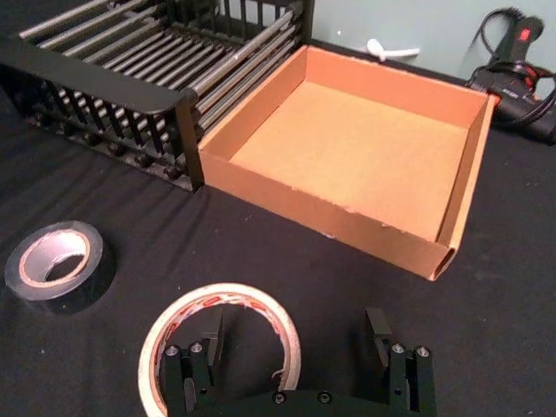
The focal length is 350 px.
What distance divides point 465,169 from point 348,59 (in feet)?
0.569

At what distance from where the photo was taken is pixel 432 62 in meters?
0.436

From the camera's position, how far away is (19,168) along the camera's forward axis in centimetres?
31.5

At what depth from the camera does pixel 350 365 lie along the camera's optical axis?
0.670ft

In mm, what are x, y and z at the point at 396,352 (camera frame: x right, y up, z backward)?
(52, -64, -151)

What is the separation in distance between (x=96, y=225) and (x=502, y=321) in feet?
0.980

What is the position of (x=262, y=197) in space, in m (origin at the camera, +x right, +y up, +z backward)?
(-0.012, 0.009, -0.274)

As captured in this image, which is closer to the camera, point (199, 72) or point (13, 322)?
point (13, 322)

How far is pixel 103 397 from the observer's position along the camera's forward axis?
7.60 inches

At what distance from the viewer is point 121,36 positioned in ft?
1.372

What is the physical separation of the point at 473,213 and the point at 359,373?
16.6 centimetres

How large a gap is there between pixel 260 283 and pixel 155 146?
0.516 feet

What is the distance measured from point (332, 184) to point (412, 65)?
0.256 m

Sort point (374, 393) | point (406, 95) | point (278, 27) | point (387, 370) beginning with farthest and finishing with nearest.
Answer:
point (406, 95), point (278, 27), point (374, 393), point (387, 370)

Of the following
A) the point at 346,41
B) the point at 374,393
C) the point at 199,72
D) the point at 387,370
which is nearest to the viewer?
the point at 387,370

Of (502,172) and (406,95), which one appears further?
(406,95)

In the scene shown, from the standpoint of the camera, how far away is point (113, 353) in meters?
0.209

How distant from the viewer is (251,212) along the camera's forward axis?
28.2 centimetres

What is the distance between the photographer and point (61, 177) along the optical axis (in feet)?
1.010

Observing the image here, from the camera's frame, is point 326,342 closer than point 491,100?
Yes

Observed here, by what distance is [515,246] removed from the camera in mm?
261

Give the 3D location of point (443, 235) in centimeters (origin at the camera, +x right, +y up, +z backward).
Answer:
(11.9, -1.9, -24.8)

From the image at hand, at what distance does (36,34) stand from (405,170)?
365mm
